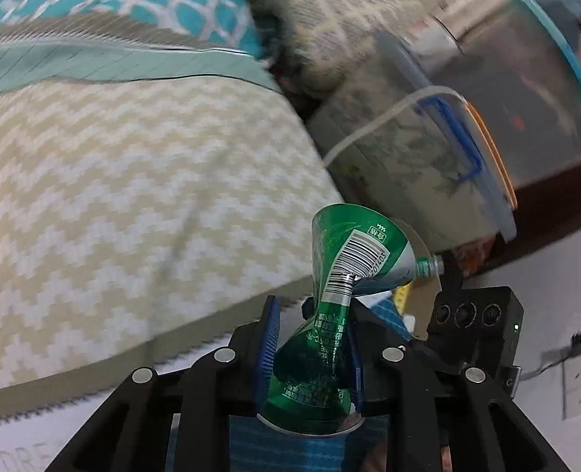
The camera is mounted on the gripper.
Prompt: Is the surface at [425, 140] more distant from the camera than 200 millimeters?
Response: yes

Prompt: Where along the depth axis is the surface at [364, 94], counting from the camera, in millimetres? A rough figure will do. Leave out the unit.
Response: 454

Prompt: What depth does the camera see the surface at [188, 190] at, in millimetres? A rough figure will do. Leave out the unit.
Response: 230

Prompt: Give the 3D distance separating the surface at [425, 140] and the surface at [326, 387]. Measure in millimetres. A rough figure will do. Leave out the unit.
Response: 466

Prompt: Pick the farther one: the surface at [326, 387] or the surface at [447, 327].
Response: surface at [447, 327]

Prompt: Which is more close to camera, the surface at [84, 180] or the surface at [188, 195]?
Response: surface at [84, 180]

Prompt: distance from the surface at [447, 327] to the surface at [188, 195], in millimetres? A rough figure will do. Leave out the unit.
Response: 250

